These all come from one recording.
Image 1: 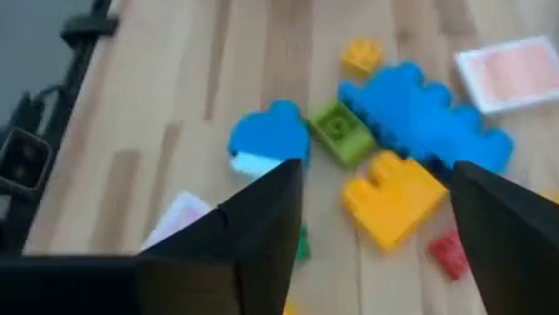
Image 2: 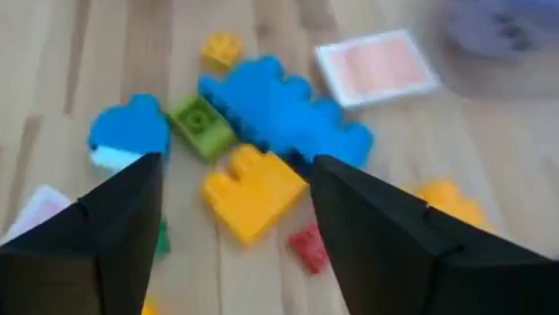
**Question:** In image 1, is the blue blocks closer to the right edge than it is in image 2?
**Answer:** yes

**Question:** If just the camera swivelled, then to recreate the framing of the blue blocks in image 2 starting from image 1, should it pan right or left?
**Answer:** right

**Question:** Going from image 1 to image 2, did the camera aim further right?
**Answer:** yes

